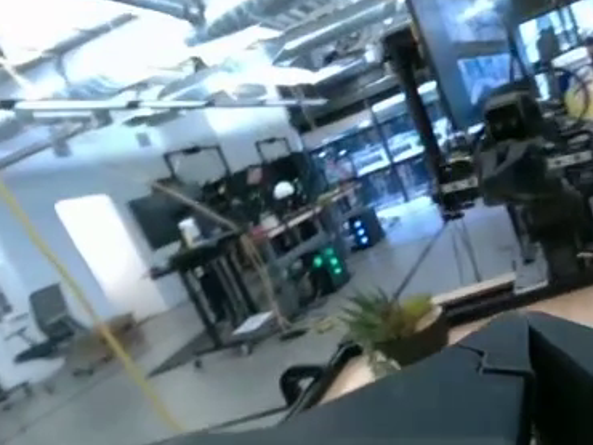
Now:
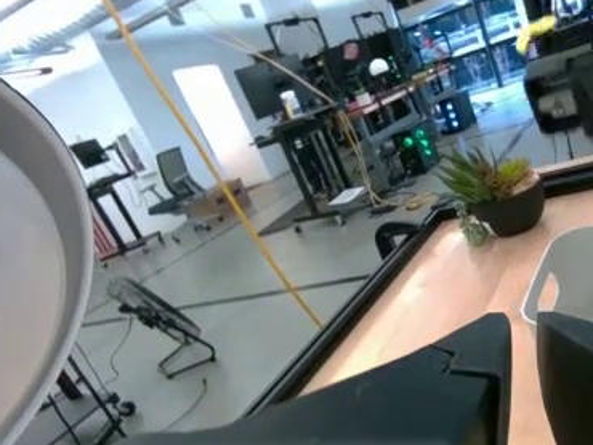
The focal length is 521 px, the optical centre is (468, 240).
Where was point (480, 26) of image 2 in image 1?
[383, 145]
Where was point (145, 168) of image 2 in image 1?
[13, 311]
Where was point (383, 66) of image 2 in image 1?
[289, 189]
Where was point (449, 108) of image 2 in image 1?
[357, 225]
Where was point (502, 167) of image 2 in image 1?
[404, 305]
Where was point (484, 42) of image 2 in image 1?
[388, 160]
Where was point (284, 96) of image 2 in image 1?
[183, 225]
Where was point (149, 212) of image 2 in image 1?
[15, 360]
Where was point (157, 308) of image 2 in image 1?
out of view
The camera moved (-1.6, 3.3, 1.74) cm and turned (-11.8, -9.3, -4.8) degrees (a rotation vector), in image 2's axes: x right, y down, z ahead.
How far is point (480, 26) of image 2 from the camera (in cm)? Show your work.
Same point in image 1: (383, 145)
Lens distortion: small
Without the rotation = (383, 145) rotated by (11.8, 9.3, 4.8) degrees = (479, 26)
Disparity in x = 479 - 480 = -1 px, too small to triangulate
Depth ≈ 469.2 cm
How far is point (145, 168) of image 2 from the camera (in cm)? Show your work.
Same point in image 1: (13, 311)
Lens distortion: too large to triangulate
Depth ≈ 518.6 cm
